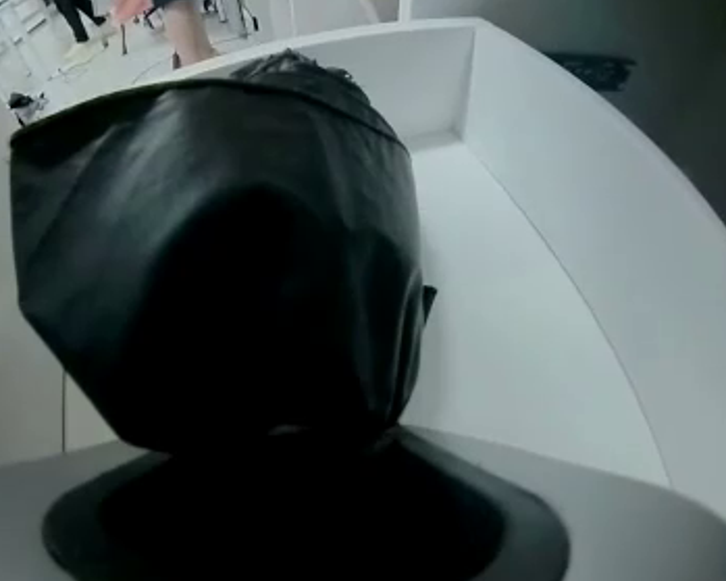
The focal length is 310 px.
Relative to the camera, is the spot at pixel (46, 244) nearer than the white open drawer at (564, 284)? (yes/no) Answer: yes
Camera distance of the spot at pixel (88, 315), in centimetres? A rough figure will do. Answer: 5 centimetres
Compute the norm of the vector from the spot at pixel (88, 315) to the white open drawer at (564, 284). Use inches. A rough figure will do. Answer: 8 inches
